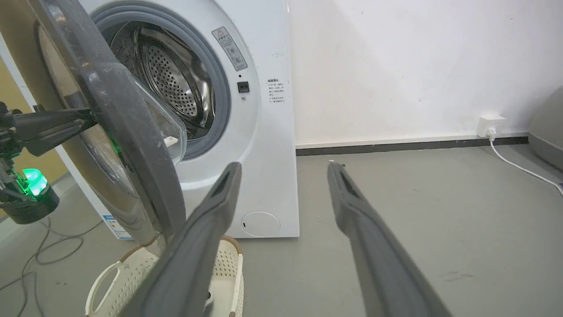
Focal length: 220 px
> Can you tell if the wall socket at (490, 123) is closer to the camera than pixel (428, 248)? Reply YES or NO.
NO
